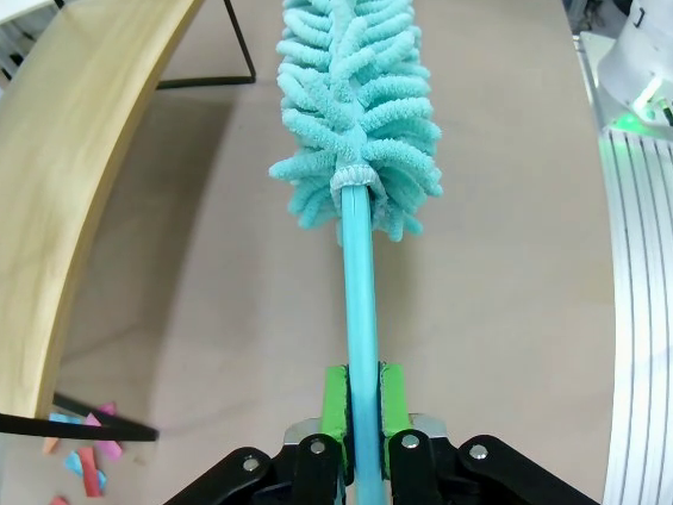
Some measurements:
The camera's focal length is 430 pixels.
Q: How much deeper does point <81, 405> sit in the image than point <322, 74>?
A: 0.192 m
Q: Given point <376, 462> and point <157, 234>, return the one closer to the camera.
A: point <376, 462>
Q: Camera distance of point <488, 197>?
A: 0.390 m
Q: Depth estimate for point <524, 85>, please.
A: 0.441 m
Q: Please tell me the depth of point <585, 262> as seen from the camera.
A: 0.354 m
